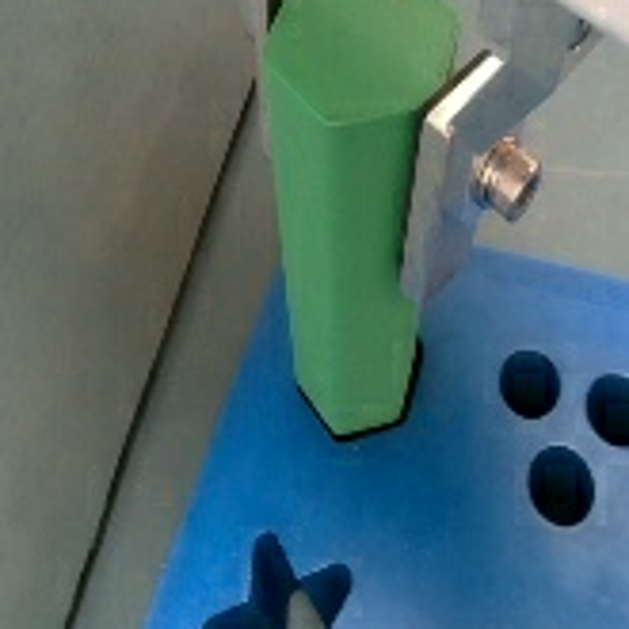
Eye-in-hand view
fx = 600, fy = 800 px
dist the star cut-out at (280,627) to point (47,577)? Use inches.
Around 3.7 in.
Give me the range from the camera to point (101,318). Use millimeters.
Around 263 mm.
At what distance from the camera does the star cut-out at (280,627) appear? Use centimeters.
Around 20.7 cm.
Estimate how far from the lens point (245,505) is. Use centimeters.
Around 18.9 cm.
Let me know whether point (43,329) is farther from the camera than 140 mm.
Yes.
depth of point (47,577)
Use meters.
Around 0.230 m.
